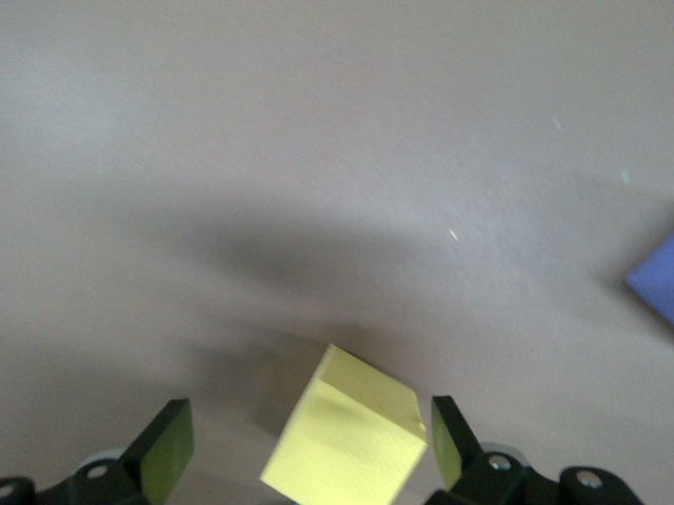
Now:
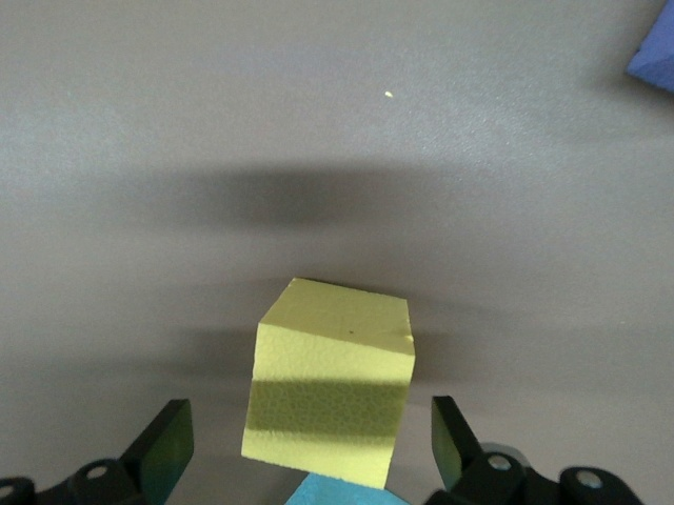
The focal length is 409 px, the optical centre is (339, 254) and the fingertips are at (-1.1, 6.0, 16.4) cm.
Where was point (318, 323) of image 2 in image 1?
[357, 392]
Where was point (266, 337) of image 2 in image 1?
[320, 391]
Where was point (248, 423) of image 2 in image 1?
[275, 455]
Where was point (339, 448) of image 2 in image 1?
[346, 498]
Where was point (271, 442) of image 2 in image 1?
[291, 477]
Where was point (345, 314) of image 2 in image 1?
[374, 390]
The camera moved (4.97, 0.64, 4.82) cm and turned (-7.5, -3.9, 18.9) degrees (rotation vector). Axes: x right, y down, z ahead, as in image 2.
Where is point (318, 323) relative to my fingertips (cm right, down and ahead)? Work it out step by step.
Same point in image 1: (357, 392)
Lens distortion: small
Corrected for the turn = (357, 392) rotated by (7.5, 3.9, -18.9) degrees = (418, 319)
Parallax in x = 418 - 318 = 100 px
Pixels from centre = 418 - 339 = 79 px
Depth = (focal length * move right - pixels from centre * move ahead) / parallax = (409 * 4.97 - 79 * 4.82) / 100 = (2032.73 - 380.78) / 100 = 1651.95 / 100 = 16.5 cm
Right of the camera = (x - centre x) * depth / focal length = (318 - 339) * 16.5 / 409 = -0.8 cm
Down from the camera = (y - centre y) * depth / focal length = (323 - 254) * 16.5 / 409 = 2.8 cm
Offset = (right, down, depth) - fingertips = (-0.8, 2.8, 16.5) - (-1.1, 6.0, 16.4) = (0.3, -3.2, 0.1) cm
Would the fingertips close on that exact spot? no
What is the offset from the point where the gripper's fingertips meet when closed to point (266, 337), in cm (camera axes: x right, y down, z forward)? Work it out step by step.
Same point in image 1: (320, 391)
Lens distortion: small
Corrected for the turn = (320, 391) rotated by (7.5, 3.9, -18.9) degrees = (383, 329)
Parallax in x = 383 - 266 = 117 px
Pixels from centre = 383 - 339 = 44 px
Depth = (focal length * move right - pixels from centre * move ahead) / parallax = (409 * 4.97 - 44 * 4.82) / 117 = (2032.73 - 212.08) / 117 = 1820.65 / 117 = 15.6 cm
Right of the camera = (x - centre x) * depth / focal length = (266 - 339) * 15.6 / 409 = -2.8 cm
Down from the camera = (y - centre y) * depth / focal length = (337 - 254) * 15.6 / 409 = 3.2 cm
Offset = (right, down, depth) - fingertips = (-2.8, 3.2, 15.6) - (-1.1, 6.0, 16.4) = (-1.7, -2.8, -0.8) cm
Would the fingertips close on that exact spot? no
